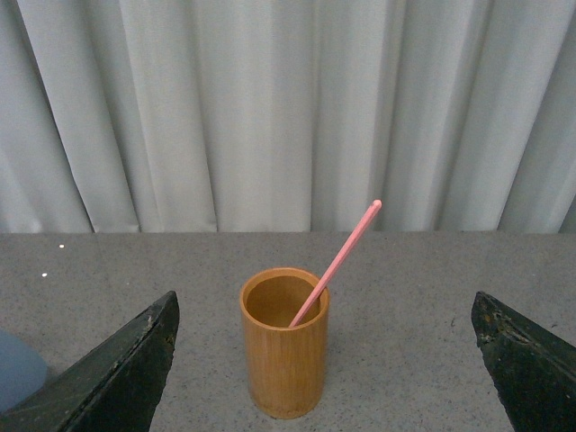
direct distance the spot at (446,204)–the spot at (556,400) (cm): 67.2
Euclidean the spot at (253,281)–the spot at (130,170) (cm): 38.6
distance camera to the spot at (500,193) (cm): 63.4
